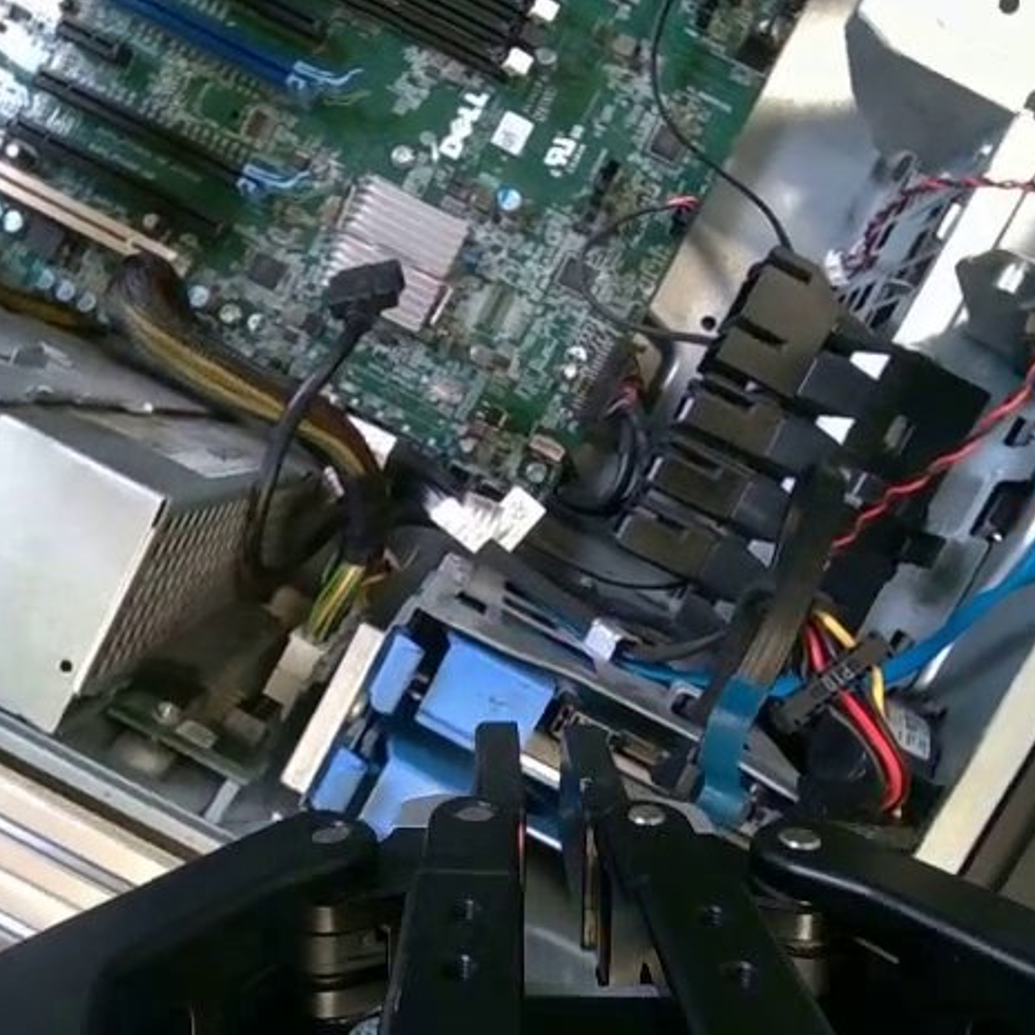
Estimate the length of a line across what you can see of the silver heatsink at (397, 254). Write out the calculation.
Real size ≈ 4.3 cm
Endpoints: (340, 226), (444, 278)
Apparent size = √((444 − 340)² + (278 − 226)²) = 116 px
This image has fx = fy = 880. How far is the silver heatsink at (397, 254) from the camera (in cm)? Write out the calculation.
Depth = focal length × real size / apparent size = 880 × 4.3 / 116 = 32.6 cm
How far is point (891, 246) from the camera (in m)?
0.293
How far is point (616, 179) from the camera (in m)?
0.329
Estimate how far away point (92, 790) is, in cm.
19.7
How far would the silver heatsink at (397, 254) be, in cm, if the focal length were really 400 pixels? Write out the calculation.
Depth = focal length × real size / apparent size = 400 × 4.3 / 116 = 14.8 cm
